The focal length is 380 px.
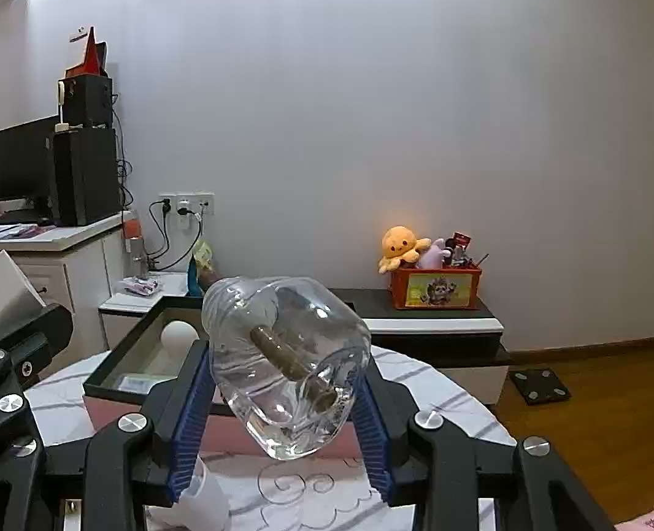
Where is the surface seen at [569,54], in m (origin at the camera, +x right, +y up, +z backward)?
(1.119, 0.907, -1.235)

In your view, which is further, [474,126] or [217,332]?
[474,126]

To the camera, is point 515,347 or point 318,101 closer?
point 318,101

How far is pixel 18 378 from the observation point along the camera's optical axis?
0.085 metres

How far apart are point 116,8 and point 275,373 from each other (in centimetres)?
179.9

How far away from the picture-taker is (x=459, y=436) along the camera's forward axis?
0.234 feet

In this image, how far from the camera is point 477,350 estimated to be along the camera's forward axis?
4.061 feet

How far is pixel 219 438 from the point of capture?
0.297 meters

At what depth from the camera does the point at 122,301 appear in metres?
1.214

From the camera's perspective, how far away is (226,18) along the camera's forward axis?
1.215 meters

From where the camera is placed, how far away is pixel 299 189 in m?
1.418

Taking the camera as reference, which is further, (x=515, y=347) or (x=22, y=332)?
(x=515, y=347)

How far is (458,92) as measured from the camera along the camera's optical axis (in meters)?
1.306

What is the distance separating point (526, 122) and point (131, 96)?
5.361 feet

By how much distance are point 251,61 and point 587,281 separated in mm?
1794

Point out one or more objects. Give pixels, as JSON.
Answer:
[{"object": "clear bottle", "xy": [288, 368]}]

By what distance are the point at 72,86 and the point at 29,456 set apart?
4.785 ft

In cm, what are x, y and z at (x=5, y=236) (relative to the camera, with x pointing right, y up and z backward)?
(-114.8, 9.8, -99.7)
